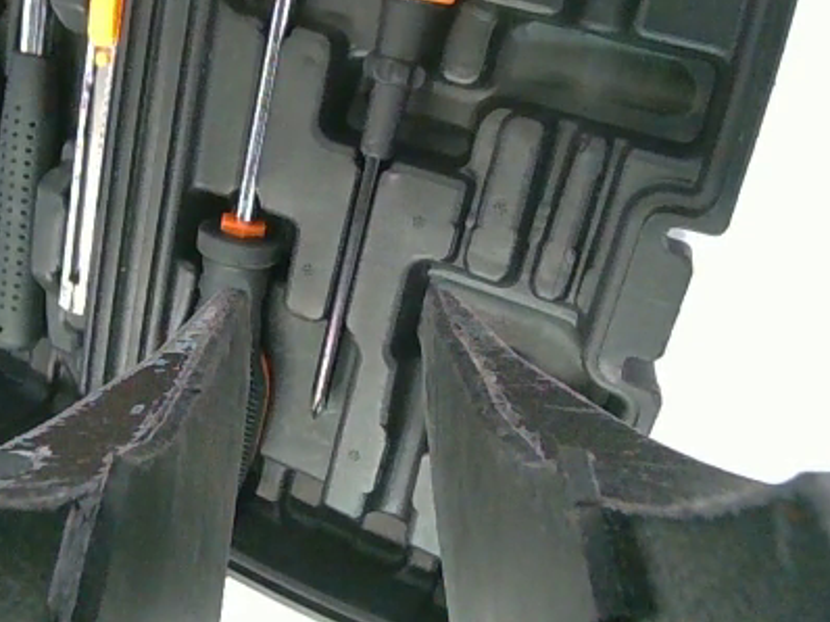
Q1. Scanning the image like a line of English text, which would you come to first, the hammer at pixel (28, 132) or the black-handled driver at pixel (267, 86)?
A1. The hammer.

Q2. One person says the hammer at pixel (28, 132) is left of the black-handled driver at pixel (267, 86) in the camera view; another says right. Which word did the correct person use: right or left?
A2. Left.

